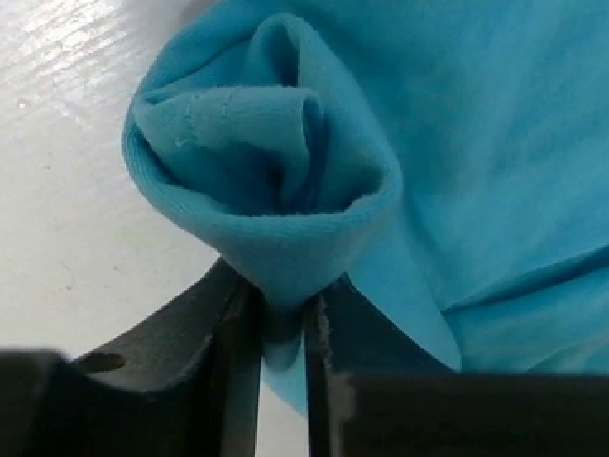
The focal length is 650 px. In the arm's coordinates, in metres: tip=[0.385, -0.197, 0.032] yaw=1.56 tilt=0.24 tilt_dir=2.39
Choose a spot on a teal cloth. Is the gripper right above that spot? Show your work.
Teal cloth: at (545, 113)
Going straight down, the gripper lands at: (288, 245)
Offset right in the picture ≈ 0.066 m
Offset up in the picture ≈ 0.019 m
Picture right, in the arm's axes = (cos(yaw), sin(yaw)) = (cos(1.56), sin(1.56)) = (0.011, 1.000)
Picture up, in the arm's axes = (-sin(yaw), cos(yaw)) = (-1.000, 0.011)
Move = offset right × picture right + offset up × picture up = 0.066 × (0.011, 1.000) + 0.019 × (-1.000, 0.011) = (-0.018, 0.066) m
Goal = tip + move = (0.385, -0.197) + (-0.018, 0.066) = (0.367, -0.131) m
Distance to move = √((-0.018)² + 0.066²) = 0.068 m
Lined up (within 0.02 m)? 0.068 ≥ 0.02, so no
